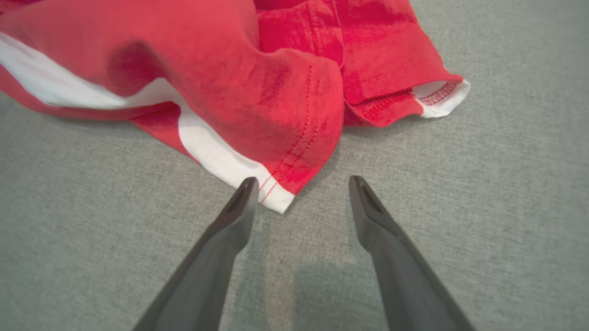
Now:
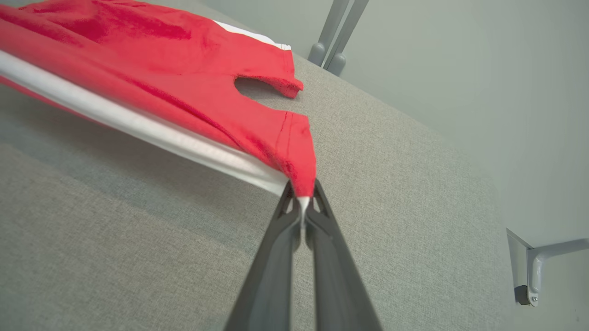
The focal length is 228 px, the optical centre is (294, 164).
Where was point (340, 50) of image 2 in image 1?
out of view
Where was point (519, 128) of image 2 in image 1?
out of view
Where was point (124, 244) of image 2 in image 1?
[281, 315]
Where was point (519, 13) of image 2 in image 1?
out of view
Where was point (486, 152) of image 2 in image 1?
out of view
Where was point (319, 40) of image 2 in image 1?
out of view
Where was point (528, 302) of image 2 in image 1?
out of view
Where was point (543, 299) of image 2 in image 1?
out of view
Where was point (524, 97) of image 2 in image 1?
out of view
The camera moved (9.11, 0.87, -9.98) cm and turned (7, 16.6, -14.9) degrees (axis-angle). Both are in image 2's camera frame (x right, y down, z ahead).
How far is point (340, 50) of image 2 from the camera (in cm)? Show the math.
Same point in image 1: out of view, so can't triangulate
Estimated depth ≈ 66.2 cm
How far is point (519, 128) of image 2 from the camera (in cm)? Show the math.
Same point in image 1: out of view, so can't triangulate
Estimated depth ≈ 60.6 cm
